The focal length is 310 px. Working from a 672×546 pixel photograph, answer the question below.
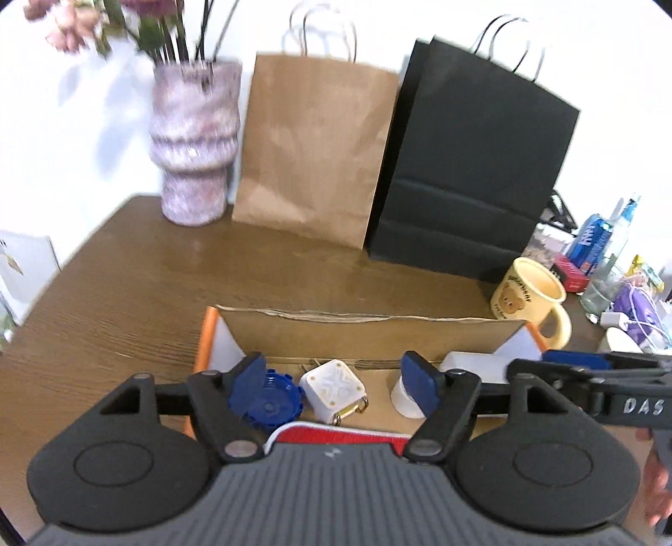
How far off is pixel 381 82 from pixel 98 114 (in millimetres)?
502

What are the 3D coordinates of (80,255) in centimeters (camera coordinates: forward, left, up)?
(32.7, 35.2, 3.4)

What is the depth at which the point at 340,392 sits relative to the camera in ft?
0.784

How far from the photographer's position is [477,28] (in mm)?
321

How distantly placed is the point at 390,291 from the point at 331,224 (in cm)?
13.0

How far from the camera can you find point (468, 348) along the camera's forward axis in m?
0.310

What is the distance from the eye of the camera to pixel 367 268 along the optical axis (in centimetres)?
43.5

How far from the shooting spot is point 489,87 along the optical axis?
30.3cm

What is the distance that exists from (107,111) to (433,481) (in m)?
0.649

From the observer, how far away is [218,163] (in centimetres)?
38.2

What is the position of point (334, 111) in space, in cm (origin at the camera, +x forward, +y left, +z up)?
(37.4, 0.1, 22.4)

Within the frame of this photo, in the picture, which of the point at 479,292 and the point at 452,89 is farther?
the point at 479,292

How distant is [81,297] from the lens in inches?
10.96

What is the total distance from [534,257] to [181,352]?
54.4cm

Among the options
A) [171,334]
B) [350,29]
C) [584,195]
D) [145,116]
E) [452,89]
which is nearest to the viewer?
[171,334]

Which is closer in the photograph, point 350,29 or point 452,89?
point 452,89

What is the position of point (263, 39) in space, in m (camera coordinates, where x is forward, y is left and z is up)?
(0.347, 0.104, 0.350)

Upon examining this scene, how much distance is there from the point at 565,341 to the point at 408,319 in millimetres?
249

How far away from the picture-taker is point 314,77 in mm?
353

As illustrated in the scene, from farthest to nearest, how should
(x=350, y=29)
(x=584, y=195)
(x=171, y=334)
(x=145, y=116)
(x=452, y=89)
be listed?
1. (x=584, y=195)
2. (x=145, y=116)
3. (x=350, y=29)
4. (x=452, y=89)
5. (x=171, y=334)

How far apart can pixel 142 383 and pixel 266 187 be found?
40.0cm

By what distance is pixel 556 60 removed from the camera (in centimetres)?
32.9
